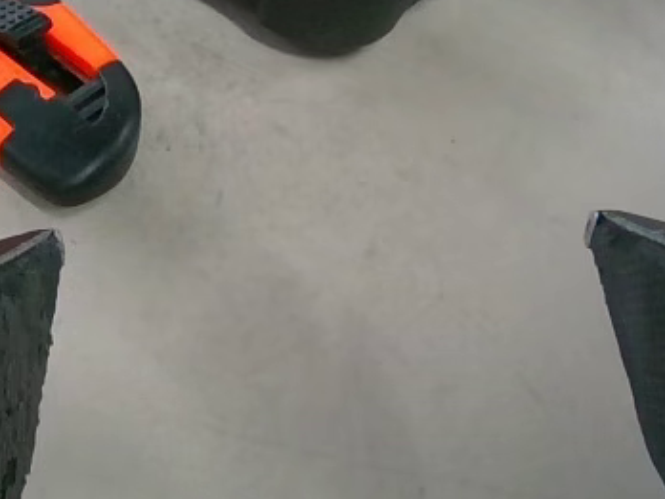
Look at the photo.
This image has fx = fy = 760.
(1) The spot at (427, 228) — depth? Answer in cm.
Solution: The depth is 18.2cm.
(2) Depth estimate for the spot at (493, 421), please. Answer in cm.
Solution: The depth is 16.0cm.
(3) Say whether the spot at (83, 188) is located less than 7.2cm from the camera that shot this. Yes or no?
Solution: No
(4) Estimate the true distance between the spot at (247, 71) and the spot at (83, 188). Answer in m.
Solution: Around 0.058m, point to point.
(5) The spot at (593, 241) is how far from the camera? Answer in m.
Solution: Around 0.103m.
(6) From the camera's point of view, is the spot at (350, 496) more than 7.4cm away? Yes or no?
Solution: Yes
